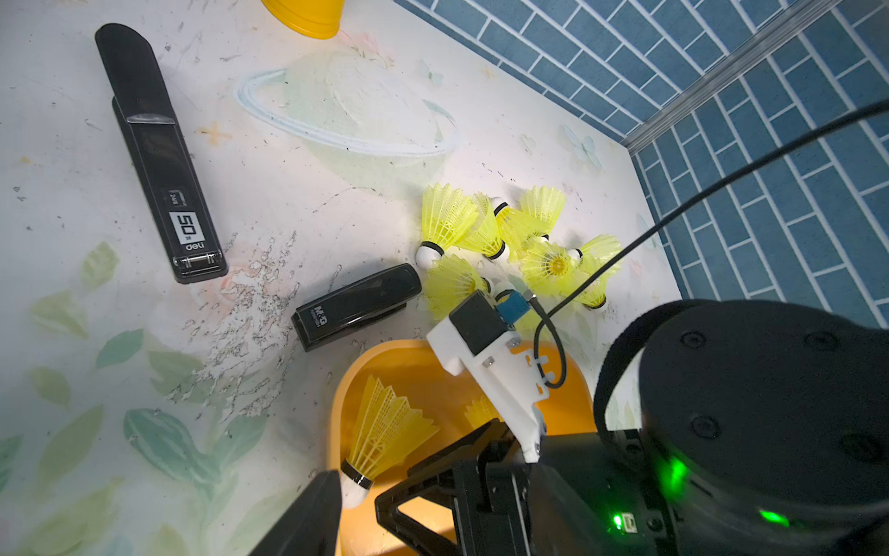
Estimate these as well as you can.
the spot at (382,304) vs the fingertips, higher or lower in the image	Higher.
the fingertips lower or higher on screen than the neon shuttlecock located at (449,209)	Lower.
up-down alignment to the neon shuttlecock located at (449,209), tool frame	2 cm up.
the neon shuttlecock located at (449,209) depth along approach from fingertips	25 cm.
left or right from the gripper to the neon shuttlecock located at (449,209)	Right.
